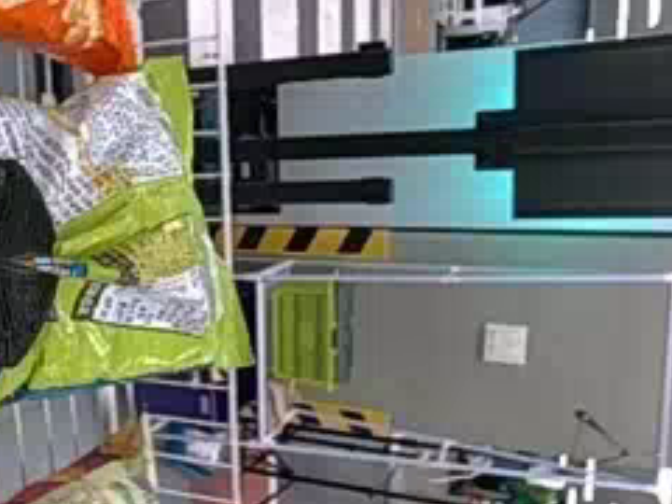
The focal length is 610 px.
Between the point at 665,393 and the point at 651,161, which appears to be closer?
the point at 651,161

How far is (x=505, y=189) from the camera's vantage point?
1982mm

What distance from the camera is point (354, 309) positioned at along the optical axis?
6.982ft

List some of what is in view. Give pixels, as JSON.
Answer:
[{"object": "green snack bag", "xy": [144, 267]}]

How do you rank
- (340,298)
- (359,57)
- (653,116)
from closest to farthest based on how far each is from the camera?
(653,116) → (359,57) → (340,298)

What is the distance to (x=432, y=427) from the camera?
2.105 meters

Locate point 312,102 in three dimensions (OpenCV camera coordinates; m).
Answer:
(-0.089, -0.517, 2.109)

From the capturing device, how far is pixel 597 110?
3.923 ft

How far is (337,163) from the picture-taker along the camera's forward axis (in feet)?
6.872

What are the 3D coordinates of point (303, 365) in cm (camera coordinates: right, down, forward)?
(-10.4, 34.7, 185.2)

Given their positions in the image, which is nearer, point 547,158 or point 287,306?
point 547,158

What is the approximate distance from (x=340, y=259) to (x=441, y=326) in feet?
1.311

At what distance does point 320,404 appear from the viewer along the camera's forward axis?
7.251ft

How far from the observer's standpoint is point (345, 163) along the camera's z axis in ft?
6.855

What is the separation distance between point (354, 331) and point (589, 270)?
765mm

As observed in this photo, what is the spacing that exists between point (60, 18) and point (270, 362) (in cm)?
166.7

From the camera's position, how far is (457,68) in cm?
198.1

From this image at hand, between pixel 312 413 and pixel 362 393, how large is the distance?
20.8 centimetres
